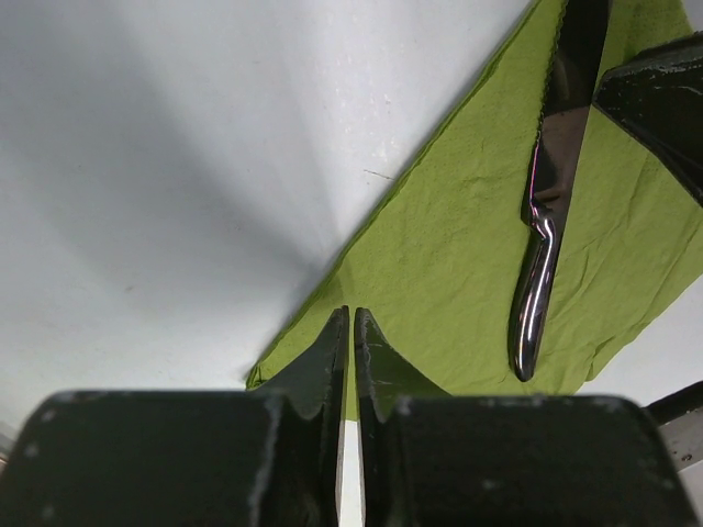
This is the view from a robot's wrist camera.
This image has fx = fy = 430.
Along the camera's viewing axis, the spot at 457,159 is 5.6 in out.
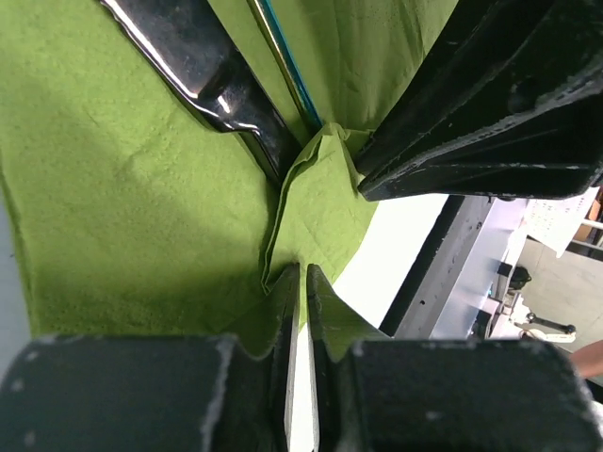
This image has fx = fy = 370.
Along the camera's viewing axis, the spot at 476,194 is 5.8 in out.
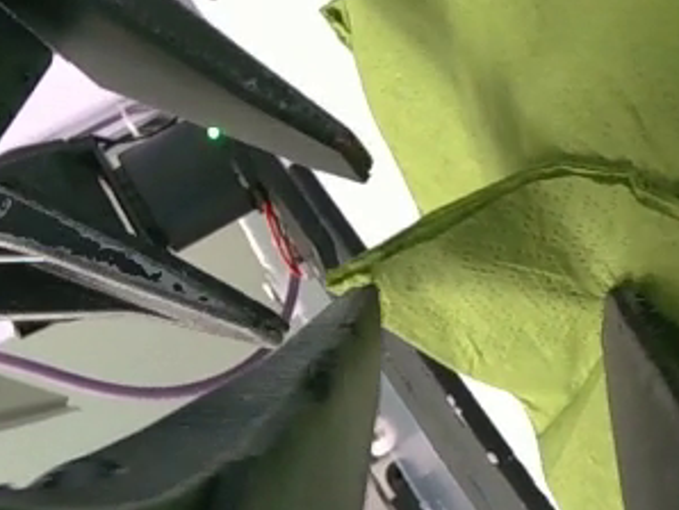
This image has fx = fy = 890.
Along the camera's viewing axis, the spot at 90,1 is 5.9 in out.
